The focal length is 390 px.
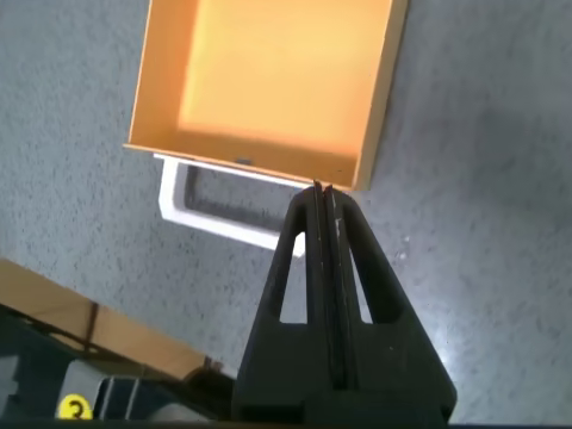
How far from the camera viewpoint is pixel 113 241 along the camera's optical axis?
0.41m

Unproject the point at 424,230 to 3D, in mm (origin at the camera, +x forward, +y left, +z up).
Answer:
(293, -106, -12)

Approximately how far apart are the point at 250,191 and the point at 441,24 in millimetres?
201

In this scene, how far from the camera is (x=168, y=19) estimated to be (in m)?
0.33

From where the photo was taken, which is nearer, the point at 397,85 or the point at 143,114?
the point at 397,85

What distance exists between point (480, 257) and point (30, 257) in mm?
474

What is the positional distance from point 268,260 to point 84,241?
0.22m

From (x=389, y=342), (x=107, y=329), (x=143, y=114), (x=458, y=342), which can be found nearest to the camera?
(x=389, y=342)

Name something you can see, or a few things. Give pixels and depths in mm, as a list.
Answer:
- handle (216,221): 325 mm

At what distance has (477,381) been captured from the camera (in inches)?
10.97

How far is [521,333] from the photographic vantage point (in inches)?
10.57

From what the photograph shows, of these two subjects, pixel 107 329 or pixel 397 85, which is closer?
pixel 397 85

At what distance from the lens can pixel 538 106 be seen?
266 millimetres

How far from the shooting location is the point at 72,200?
428 mm

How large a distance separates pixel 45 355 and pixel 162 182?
0.31 metres

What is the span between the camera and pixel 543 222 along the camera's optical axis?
264 mm

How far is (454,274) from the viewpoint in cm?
28.5

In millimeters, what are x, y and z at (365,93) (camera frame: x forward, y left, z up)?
(308, -63, 96)
